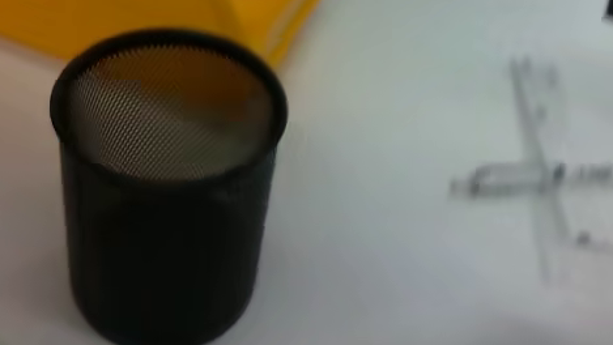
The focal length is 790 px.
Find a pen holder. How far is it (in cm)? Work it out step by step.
Position in the image: (167, 256)
Edge pixels: (63, 190), (269, 190)
Span in pixels = 269 - 63 = 206 px
True span: about 7.3 cm
Depth = focal length * true span / span in pixels = 790 * 7.3 / 206 = 28.0 cm
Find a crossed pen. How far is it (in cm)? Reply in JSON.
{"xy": [597, 171], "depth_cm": 42.4}
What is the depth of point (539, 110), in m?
0.465
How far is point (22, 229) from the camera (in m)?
0.357
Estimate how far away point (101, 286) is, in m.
0.300
